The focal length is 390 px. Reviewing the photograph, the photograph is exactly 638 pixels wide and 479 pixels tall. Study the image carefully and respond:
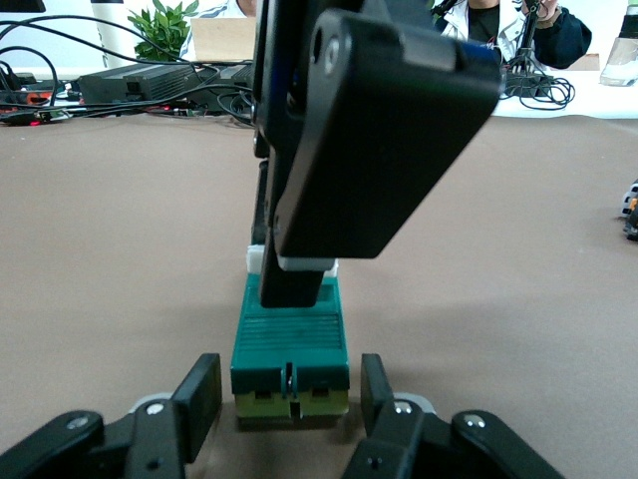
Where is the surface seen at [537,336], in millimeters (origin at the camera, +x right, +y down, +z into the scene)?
(106, 46, 189)

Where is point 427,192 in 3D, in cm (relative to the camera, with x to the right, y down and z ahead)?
(2.7, -1.3, 10.0)

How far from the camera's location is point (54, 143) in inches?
19.06

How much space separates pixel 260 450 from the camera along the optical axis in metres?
0.140

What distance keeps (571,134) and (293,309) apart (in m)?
0.527

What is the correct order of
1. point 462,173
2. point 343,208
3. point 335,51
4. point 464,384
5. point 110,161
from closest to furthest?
point 335,51
point 343,208
point 464,384
point 462,173
point 110,161

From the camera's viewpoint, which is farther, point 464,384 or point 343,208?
point 464,384

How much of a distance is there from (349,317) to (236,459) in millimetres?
88

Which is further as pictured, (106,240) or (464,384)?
(106,240)

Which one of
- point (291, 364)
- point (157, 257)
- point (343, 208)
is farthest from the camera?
point (157, 257)

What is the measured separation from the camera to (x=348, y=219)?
0.106 metres

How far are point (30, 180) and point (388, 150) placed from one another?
41.7 cm

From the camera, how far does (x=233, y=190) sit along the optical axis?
352 mm

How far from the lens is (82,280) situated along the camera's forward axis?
0.756ft

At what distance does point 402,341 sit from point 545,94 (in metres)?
0.790

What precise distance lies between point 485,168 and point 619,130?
0.285 m

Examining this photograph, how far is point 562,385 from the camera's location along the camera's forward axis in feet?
0.536

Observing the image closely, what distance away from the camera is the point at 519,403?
0.156 meters

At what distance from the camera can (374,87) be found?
0.248ft

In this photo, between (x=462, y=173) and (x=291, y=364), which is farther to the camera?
(x=462, y=173)

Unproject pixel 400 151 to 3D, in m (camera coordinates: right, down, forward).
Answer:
(0.018, -0.021, 0.089)

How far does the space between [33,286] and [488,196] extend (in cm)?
34.3

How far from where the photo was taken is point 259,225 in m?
0.192
